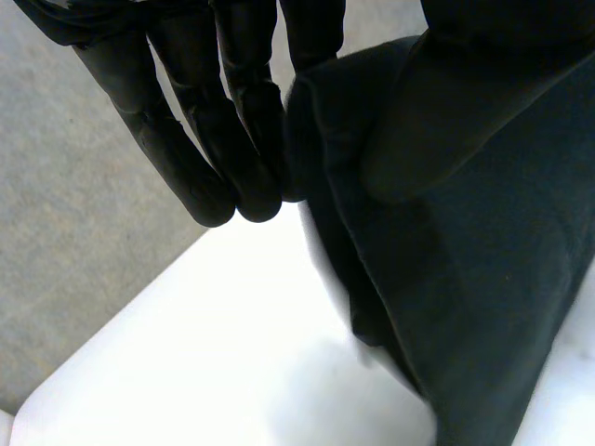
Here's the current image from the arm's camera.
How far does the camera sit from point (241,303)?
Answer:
It's roughly 0.514 m from the lens.
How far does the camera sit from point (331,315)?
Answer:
It's roughly 0.403 m from the lens.
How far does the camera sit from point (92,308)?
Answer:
It's roughly 0.701 m from the lens.
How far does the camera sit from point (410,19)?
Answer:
It's roughly 1.003 m from the lens.
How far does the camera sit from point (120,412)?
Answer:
It's roughly 0.483 m from the lens.
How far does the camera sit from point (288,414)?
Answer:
It's roughly 0.338 m from the lens.
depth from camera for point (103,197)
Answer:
0.679 m or so.
